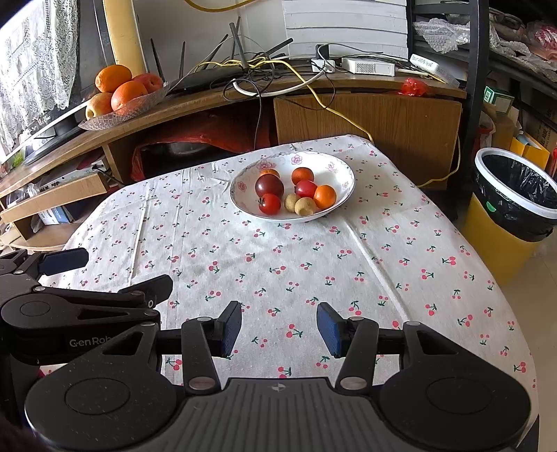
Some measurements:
[request] How far is the white flowered bowl at column 343, row 170 located from the cherry-print tablecloth at column 313, row 260? Answer in mm.
[reply] I get 164 mm.
[request] If you stretched a string from the dark plum at column 268, row 185 straight to the apple at column 99, row 106, how long would it be? Answer in mm.
[reply] It comes to 439 mm.
[request] i need the depth for the cherry-print tablecloth at column 313, row 260
Answer in mm.
[reply] That's 300 mm.
